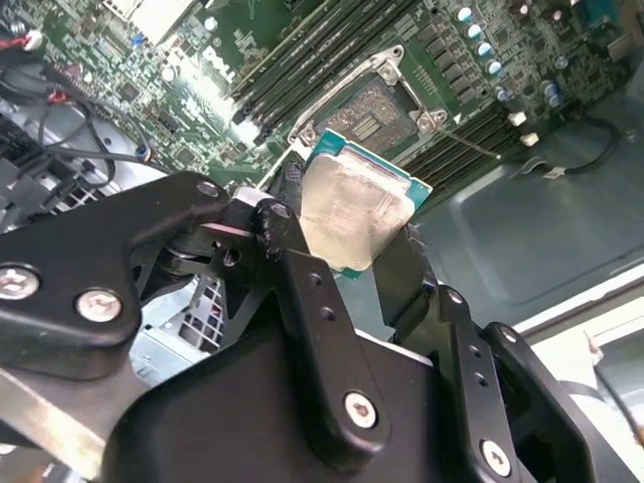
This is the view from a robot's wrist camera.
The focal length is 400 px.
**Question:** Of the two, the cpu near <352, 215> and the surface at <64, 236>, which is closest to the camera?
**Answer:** surface at <64, 236>

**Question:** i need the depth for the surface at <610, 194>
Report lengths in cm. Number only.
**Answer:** 22.8

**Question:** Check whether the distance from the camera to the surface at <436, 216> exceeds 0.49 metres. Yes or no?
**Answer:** No

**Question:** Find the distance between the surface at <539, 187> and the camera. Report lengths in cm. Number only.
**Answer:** 27.3

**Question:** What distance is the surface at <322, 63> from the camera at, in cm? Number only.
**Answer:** 27.0

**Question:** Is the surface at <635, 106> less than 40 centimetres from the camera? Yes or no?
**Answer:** Yes

